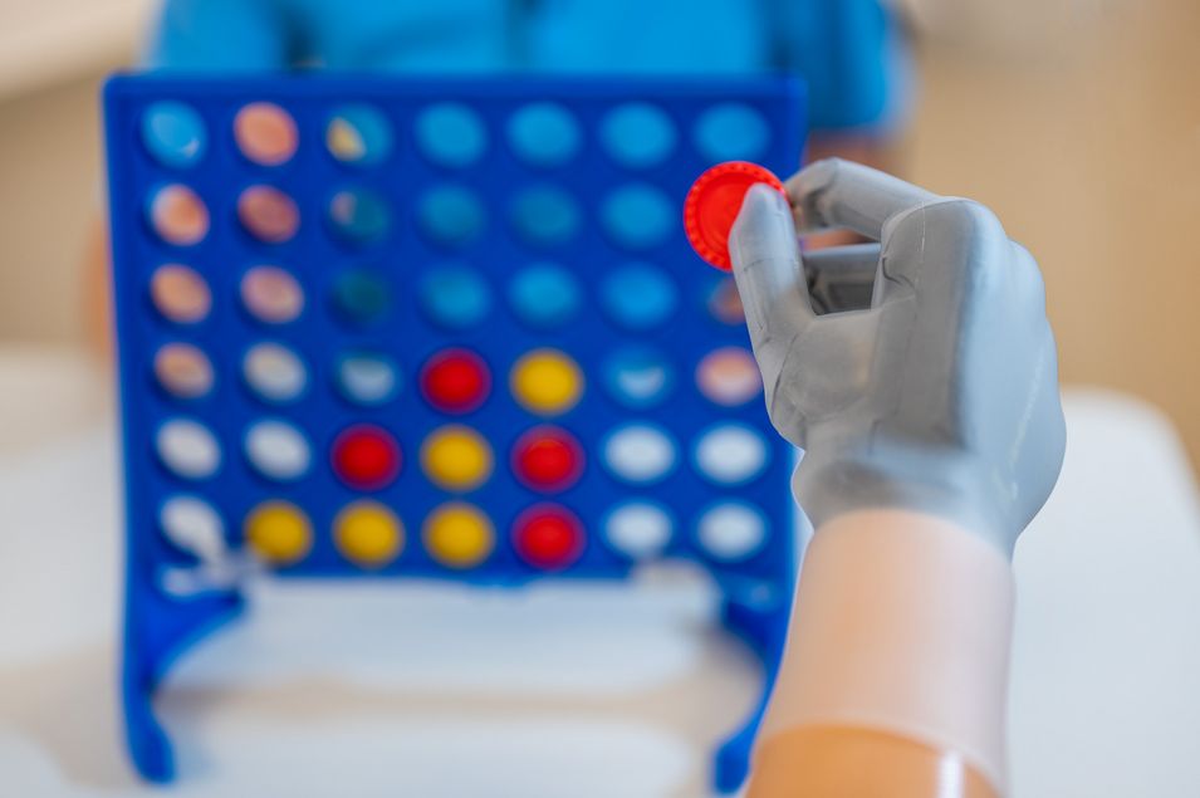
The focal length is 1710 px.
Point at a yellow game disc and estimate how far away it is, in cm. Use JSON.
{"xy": [547, 382], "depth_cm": 66.8}
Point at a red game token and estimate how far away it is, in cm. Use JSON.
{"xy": [720, 206], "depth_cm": 50.7}
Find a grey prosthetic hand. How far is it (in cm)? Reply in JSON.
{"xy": [904, 352], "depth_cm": 44.3}
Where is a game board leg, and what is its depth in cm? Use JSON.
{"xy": [155, 657], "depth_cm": 69.1}
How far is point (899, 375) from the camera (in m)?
0.44
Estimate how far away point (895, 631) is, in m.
0.43
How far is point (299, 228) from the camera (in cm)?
65.2
